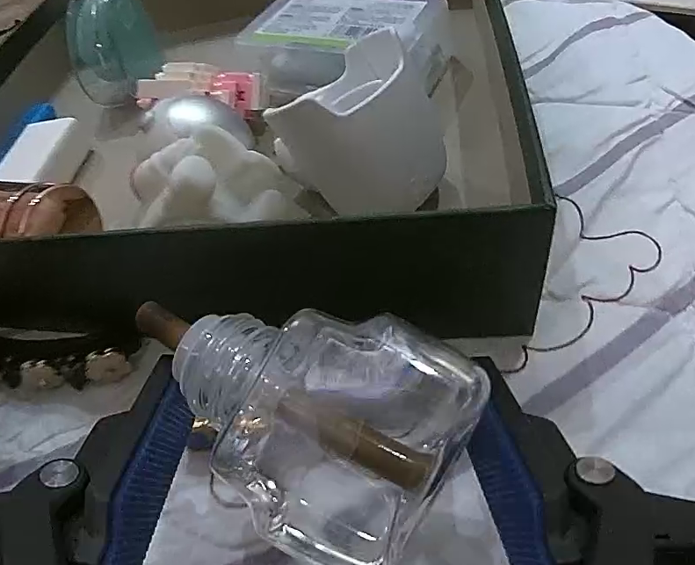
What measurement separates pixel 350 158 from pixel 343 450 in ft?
0.304

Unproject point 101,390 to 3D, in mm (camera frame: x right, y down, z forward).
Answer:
(-85, 39, 172)

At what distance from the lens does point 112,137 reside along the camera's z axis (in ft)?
0.844

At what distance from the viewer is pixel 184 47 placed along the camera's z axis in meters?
0.300

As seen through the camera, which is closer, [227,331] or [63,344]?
[227,331]

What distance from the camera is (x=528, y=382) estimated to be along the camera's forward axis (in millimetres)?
147

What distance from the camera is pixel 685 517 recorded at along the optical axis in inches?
2.66

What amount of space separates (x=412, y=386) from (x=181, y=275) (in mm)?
78

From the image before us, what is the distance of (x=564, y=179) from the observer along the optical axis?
187 millimetres

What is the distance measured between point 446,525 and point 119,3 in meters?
0.273

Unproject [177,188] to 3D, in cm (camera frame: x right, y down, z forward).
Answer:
(-5.0, -2.7, 15.3)

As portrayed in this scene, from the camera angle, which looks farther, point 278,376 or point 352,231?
point 352,231

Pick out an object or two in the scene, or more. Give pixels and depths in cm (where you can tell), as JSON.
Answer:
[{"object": "box", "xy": [245, 268], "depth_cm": 13.8}, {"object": "clear lidded case", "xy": [344, 26]}, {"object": "white pitcher", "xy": [375, 132], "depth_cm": 15.6}, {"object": "clear glass bottle", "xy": [333, 439]}]

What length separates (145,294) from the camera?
0.155 meters

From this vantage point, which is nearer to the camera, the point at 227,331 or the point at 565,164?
the point at 227,331

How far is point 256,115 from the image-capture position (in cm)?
21.6

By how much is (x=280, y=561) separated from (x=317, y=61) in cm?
18.7

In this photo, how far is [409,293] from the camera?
14.1 cm
